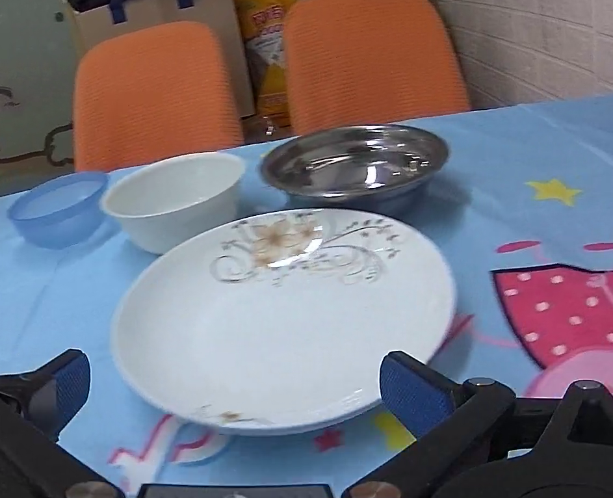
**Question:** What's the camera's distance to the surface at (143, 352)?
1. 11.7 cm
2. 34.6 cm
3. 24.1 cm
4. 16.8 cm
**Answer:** 3. 24.1 cm

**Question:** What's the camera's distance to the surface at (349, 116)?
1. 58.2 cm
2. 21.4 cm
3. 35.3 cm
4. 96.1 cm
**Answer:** 4. 96.1 cm

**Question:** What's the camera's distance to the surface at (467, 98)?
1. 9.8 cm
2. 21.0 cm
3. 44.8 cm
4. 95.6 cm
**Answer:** 4. 95.6 cm

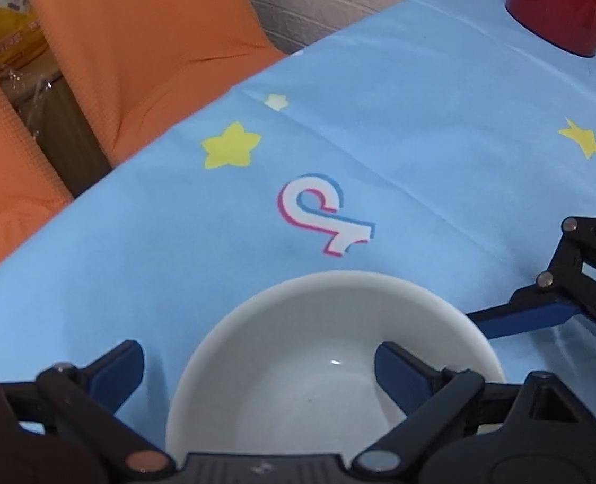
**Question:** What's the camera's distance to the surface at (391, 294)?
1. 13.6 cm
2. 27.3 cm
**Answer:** 1. 13.6 cm

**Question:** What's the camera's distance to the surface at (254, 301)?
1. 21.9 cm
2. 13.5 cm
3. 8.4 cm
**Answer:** 2. 13.5 cm

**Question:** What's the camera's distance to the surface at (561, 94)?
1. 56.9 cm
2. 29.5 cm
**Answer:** 2. 29.5 cm

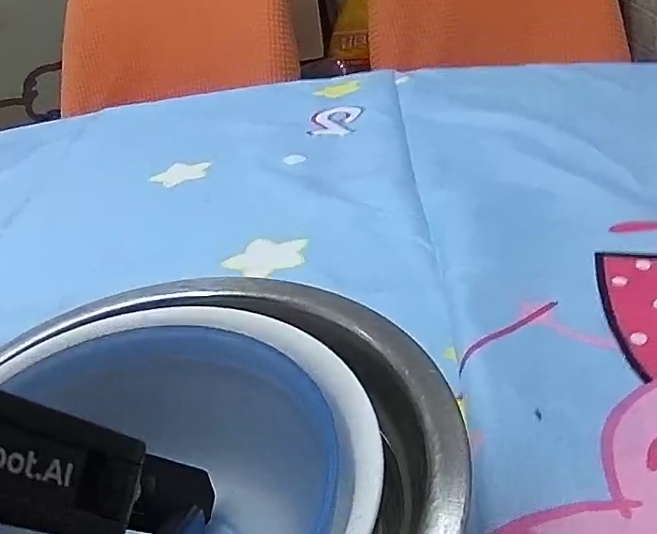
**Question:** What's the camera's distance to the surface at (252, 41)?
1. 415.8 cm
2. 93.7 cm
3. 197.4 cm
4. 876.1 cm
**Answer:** 2. 93.7 cm

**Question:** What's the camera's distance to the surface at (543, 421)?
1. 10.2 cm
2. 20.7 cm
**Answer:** 2. 20.7 cm

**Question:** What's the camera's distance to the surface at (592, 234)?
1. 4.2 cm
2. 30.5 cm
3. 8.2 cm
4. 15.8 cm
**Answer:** 2. 30.5 cm

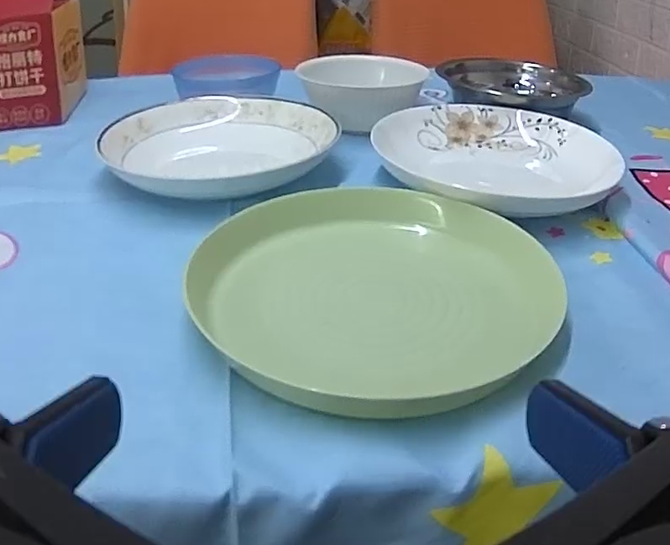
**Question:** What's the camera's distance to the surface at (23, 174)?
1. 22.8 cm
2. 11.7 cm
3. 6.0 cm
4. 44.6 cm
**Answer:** 4. 44.6 cm

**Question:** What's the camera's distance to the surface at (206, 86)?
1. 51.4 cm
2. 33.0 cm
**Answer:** 1. 51.4 cm

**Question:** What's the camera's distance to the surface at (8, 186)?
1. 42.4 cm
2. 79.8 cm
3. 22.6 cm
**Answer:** 1. 42.4 cm

